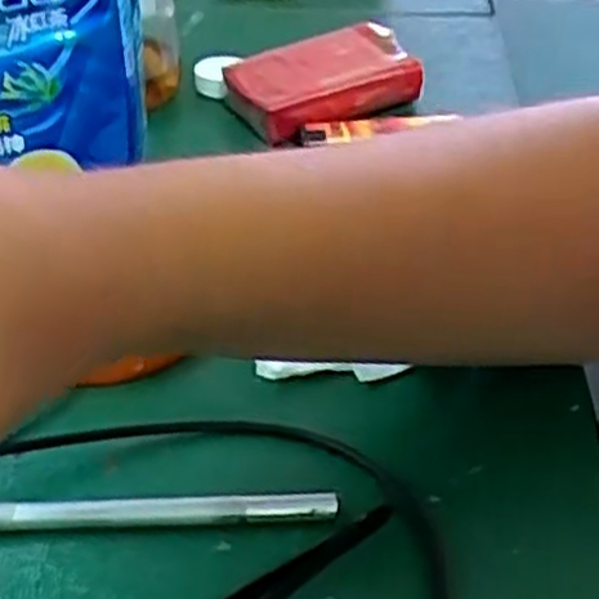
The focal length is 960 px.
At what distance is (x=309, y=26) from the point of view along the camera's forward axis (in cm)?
62.2

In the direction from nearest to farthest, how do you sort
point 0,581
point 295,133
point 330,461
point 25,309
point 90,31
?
point 25,309, point 0,581, point 330,461, point 90,31, point 295,133

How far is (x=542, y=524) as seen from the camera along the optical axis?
0.285 m

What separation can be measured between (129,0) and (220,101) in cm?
13.9

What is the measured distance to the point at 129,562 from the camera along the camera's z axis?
27.3 centimetres

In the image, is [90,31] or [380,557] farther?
[90,31]

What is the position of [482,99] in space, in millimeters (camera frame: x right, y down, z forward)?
(103, -113, 538)

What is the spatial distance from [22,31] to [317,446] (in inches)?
7.13

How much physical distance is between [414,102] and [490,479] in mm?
255

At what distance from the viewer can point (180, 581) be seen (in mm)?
266

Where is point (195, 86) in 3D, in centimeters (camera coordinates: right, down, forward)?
(-5.5, -11.3, 50.3)

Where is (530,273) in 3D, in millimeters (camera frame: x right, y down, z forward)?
(72, -8, 301)

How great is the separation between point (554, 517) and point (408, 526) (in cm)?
4.5

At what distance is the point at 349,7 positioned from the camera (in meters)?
0.611

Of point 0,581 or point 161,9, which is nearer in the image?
point 0,581

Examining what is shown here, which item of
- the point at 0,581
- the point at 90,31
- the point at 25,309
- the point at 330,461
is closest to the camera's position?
the point at 25,309

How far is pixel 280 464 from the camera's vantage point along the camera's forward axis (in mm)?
304

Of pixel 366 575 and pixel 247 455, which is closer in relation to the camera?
pixel 366 575

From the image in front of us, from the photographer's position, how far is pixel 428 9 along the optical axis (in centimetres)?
59.7

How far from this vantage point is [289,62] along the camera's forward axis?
48.2 cm

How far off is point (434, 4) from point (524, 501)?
395 mm

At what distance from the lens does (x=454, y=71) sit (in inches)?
21.11

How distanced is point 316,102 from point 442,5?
0.179m
